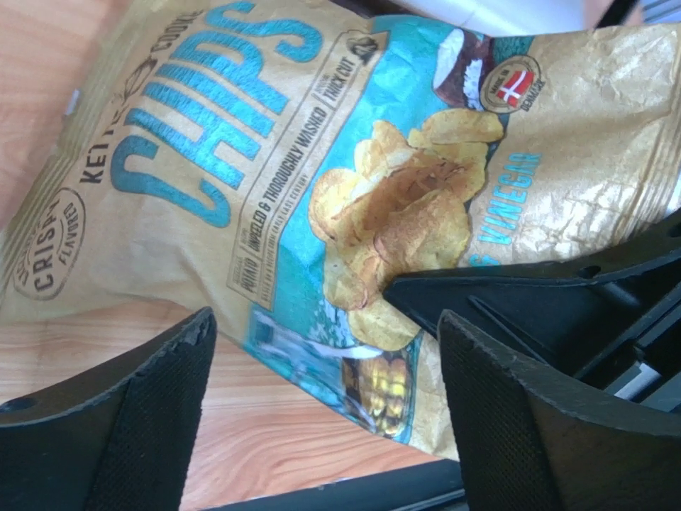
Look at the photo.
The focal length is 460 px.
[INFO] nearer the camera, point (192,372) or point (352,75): point (192,372)
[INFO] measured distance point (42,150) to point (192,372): 6 inches
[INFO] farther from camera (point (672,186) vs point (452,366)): point (672,186)
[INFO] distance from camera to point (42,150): 8 inches
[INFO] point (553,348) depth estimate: 7 inches
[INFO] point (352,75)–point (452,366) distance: 5 inches
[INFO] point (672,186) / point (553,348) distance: 3 inches
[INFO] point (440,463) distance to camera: 15 inches
